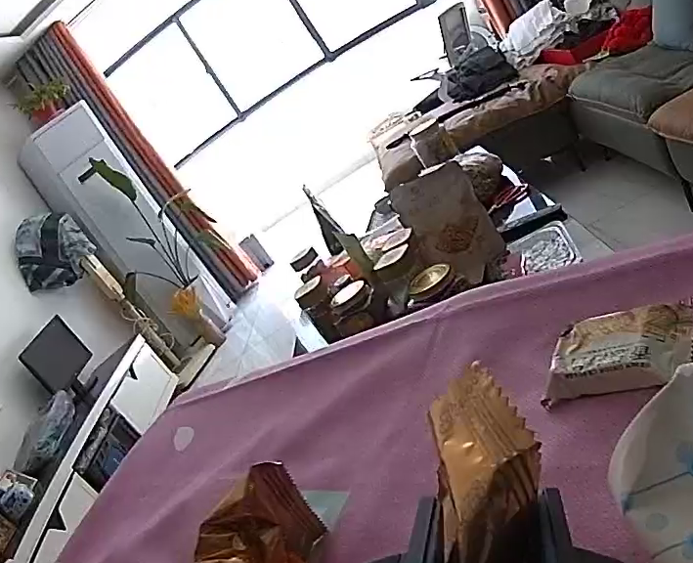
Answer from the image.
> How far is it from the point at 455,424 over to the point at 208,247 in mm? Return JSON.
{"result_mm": 3836}
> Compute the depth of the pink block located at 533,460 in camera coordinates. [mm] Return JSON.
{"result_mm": null}
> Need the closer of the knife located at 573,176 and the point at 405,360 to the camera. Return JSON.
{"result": null}
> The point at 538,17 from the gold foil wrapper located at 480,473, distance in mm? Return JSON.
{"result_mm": 3048}
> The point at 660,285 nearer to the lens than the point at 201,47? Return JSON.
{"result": true}
